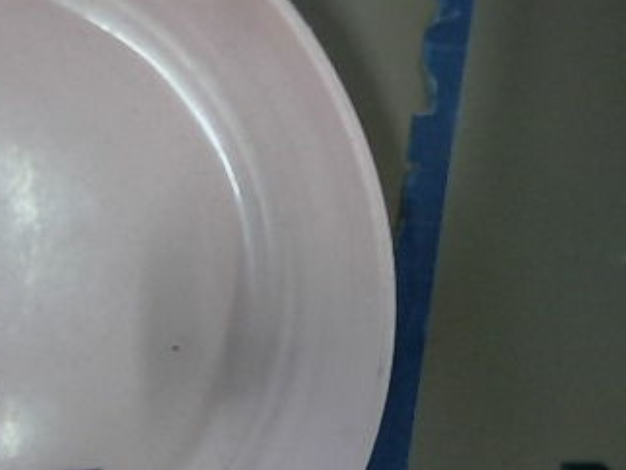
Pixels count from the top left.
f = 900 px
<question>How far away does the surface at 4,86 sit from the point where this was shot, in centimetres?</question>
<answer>19.9 cm</answer>
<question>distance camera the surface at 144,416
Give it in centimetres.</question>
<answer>21.5 cm</answer>
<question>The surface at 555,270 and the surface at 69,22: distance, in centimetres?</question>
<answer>12.4 cm</answer>
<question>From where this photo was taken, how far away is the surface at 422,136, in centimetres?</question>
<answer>20.5 cm</answer>
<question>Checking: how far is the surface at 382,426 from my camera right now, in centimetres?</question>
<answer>21.8 cm</answer>
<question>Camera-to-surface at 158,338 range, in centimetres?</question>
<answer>21.1 cm</answer>
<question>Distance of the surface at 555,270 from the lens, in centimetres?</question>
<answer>21.2 cm</answer>
